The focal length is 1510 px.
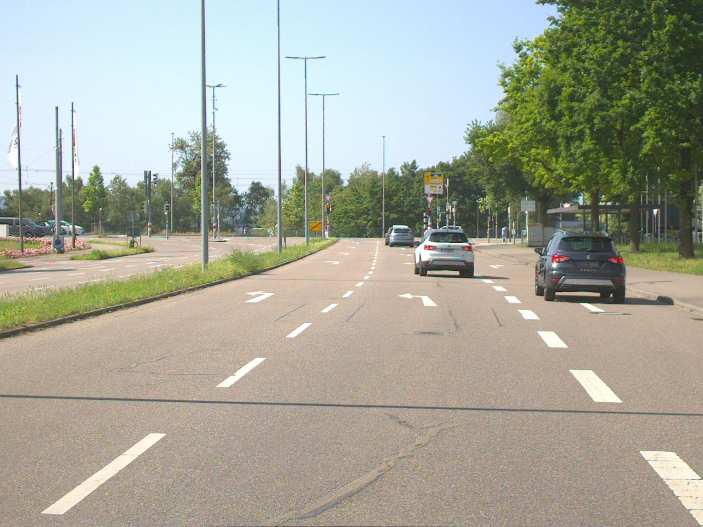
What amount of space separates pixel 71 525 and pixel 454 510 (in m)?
2.08

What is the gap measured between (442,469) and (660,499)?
150 centimetres

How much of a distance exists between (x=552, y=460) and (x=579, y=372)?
6.05m

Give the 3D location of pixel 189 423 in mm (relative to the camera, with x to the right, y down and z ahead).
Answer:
(-1235, 1213, 11448)

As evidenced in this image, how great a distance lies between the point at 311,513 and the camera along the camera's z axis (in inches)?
324

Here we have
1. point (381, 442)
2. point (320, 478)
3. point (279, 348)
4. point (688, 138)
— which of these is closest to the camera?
point (320, 478)

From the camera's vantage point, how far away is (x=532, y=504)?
27.7ft

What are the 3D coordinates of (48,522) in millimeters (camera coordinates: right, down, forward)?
(-1553, 1322, 7701)

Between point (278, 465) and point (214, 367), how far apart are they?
244 inches

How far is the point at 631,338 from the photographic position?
2124 cm

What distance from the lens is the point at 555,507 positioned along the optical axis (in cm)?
858

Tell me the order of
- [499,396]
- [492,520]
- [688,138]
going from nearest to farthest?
[492,520], [499,396], [688,138]

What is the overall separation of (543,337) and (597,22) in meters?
34.9

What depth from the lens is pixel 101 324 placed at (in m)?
21.5

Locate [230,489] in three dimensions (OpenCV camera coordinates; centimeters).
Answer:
(-71, 131, 878)

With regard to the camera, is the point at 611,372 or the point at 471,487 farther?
the point at 611,372

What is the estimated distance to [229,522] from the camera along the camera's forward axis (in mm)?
7816

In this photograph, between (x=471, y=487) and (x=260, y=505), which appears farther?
(x=471, y=487)

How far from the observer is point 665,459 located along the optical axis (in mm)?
10245

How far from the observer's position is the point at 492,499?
8716 mm

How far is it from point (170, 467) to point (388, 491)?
5.00 feet

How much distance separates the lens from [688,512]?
8388 millimetres

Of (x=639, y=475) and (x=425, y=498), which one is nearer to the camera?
(x=425, y=498)
